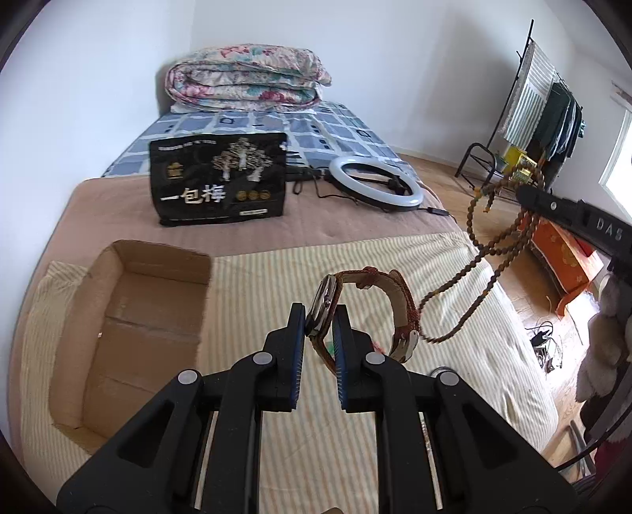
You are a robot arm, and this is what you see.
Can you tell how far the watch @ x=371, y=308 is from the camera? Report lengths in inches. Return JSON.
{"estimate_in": 13.4}
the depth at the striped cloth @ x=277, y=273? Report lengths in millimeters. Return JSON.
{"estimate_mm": 352}
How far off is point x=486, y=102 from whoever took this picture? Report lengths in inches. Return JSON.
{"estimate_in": 57.8}
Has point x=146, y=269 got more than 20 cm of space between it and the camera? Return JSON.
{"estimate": true}
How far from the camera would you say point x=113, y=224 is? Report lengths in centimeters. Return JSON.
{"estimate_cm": 34.4}
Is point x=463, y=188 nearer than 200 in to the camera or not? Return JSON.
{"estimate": true}
